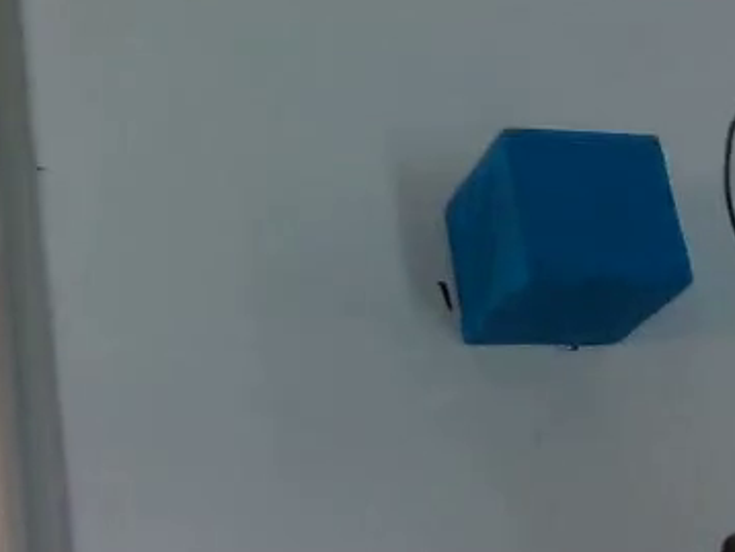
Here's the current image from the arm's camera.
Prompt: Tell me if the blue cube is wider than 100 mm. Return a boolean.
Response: false

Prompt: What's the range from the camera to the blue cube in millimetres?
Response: 349 mm

